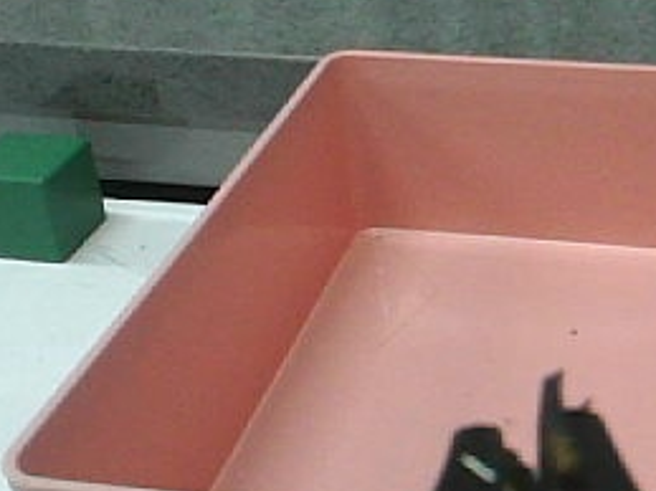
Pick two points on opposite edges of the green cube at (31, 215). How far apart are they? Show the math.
Actual size: about 6.6 cm
Endpoints: (31, 135), (31, 259)
Apparent size = 259 - 135 = 124 px
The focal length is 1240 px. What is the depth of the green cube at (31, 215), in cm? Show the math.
Depth = focal length * actual size / apparent size = 1240 * 6.6 / 124 = 66.0 cm
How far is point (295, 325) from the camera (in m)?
0.573
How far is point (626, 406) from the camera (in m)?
0.531
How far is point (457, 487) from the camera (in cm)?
9.9
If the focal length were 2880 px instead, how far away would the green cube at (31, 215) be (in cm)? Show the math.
Depth = focal length * actual size / apparent size = 2880 * 6.6 / 124 = 153.3 cm
